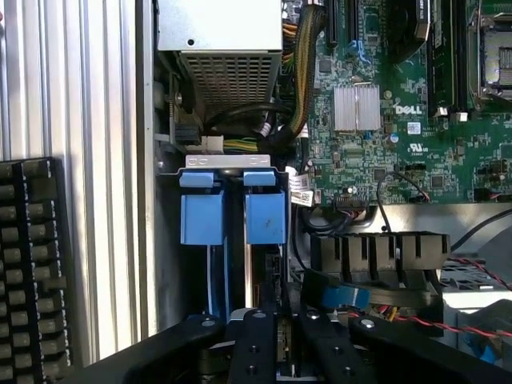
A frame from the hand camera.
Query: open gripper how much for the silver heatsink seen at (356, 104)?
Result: 4.6 cm
